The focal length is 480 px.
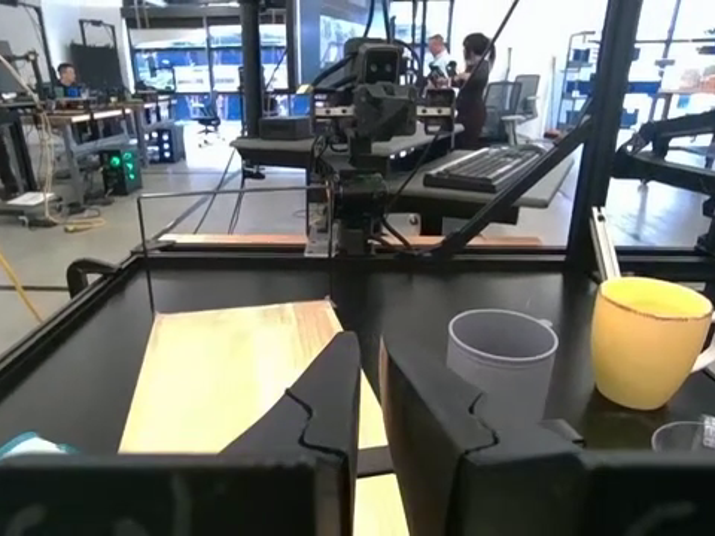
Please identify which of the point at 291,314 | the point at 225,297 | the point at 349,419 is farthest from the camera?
the point at 225,297

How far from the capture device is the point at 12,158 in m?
3.943

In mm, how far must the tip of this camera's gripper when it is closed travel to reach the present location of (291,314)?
433

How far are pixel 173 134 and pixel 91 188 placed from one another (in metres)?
1.009

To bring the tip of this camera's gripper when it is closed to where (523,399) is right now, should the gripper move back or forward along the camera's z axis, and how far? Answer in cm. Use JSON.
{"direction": "forward", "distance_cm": 27.7}

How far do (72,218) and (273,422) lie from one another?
467.6cm

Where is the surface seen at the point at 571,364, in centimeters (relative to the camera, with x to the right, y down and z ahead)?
(23.3, 10.5, 54.1)

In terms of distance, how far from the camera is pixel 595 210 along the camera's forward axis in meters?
0.766

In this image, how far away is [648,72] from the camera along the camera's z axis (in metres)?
4.598

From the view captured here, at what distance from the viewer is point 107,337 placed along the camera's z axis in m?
0.568

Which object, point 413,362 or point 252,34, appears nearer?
point 413,362

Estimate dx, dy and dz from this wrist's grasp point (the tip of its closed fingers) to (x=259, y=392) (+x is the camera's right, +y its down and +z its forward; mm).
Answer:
(-85, 84, 291)

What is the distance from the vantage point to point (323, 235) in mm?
840

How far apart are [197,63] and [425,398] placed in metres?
5.459

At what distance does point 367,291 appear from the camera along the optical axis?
0.704 m

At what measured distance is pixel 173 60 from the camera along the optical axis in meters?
4.809

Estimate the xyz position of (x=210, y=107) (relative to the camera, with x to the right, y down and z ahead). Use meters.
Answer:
(-1.539, -1.675, 4.964)

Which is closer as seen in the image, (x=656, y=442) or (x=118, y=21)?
(x=656, y=442)

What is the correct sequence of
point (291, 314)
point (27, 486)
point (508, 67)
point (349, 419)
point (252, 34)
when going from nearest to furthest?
point (27, 486)
point (349, 419)
point (291, 314)
point (252, 34)
point (508, 67)

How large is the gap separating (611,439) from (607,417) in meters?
0.033

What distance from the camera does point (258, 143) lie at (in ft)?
4.107

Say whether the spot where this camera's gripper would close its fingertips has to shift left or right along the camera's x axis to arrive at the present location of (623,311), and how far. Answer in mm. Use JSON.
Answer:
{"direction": "right", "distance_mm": 226}

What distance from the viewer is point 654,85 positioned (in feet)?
15.187

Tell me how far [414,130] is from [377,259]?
0.829ft

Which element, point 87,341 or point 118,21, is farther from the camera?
point 118,21

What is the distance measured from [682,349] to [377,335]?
299 mm

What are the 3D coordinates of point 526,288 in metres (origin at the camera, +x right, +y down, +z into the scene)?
(0.250, 0.030, 0.735)
